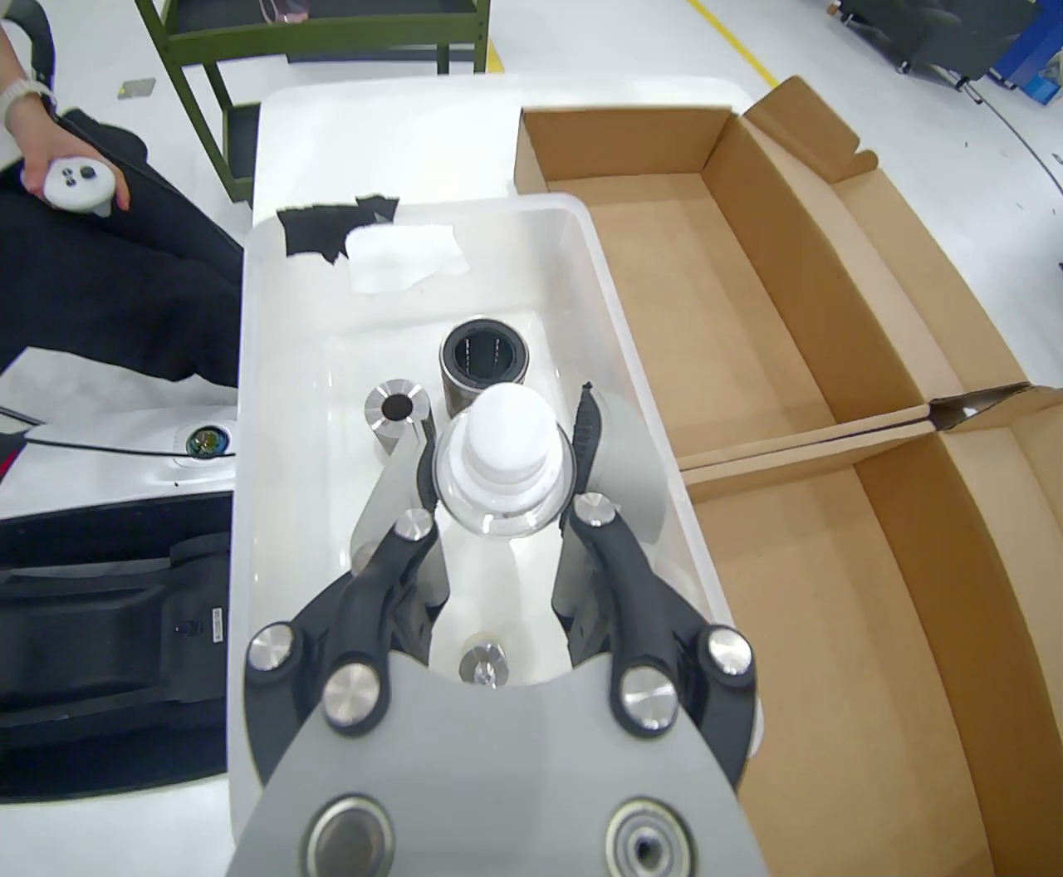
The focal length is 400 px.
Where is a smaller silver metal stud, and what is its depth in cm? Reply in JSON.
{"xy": [485, 663], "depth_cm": 18.7}
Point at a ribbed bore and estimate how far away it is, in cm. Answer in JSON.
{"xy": [485, 357], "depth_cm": 24.4}
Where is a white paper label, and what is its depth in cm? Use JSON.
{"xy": [406, 252], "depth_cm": 24.3}
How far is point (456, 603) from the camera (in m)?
0.240
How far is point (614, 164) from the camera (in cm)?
38.2
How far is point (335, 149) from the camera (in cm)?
37.9
